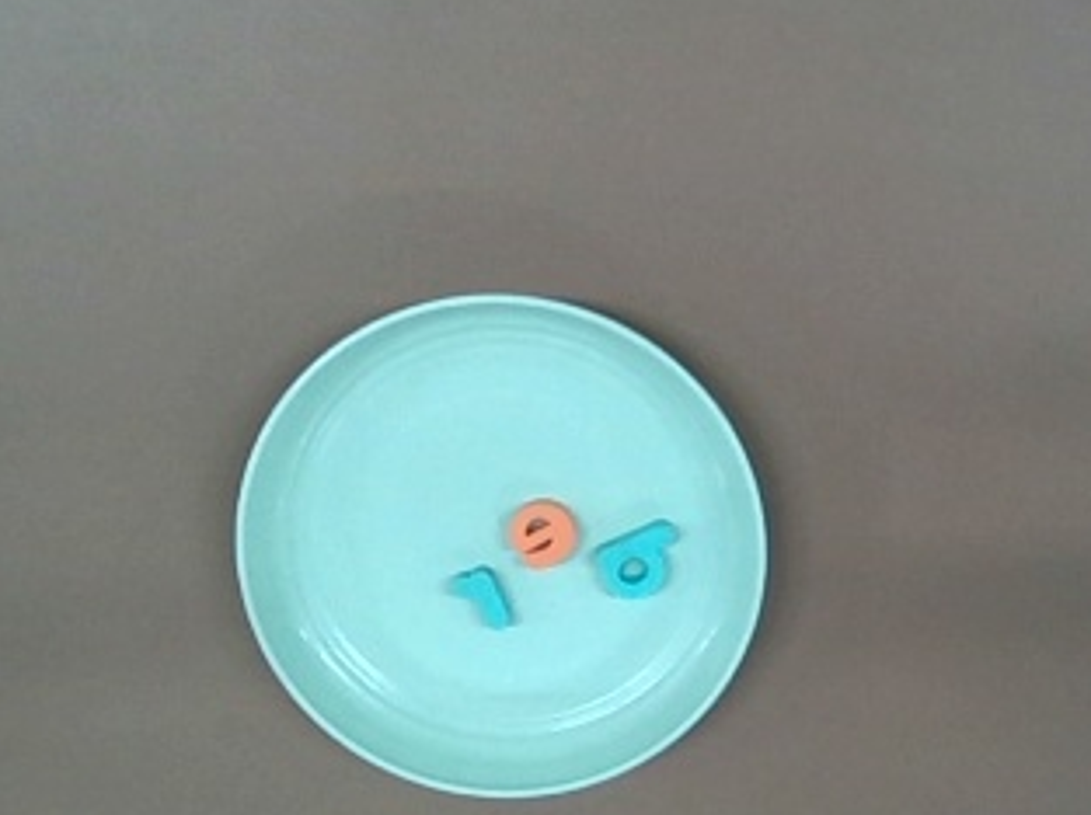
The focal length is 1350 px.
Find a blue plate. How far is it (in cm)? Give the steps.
Pixel: (489, 660)
Endpoints: (238, 546), (765, 546)
Apparent span = 765 - 238 = 527 px
Physical span ≈ 19.8 cm
Distance from the camera = focal length × physical span / apparent span = 1350 × 19.8 / 527 = 50.7 cm
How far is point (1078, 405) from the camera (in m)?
0.520
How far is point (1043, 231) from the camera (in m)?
0.504
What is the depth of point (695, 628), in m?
0.529
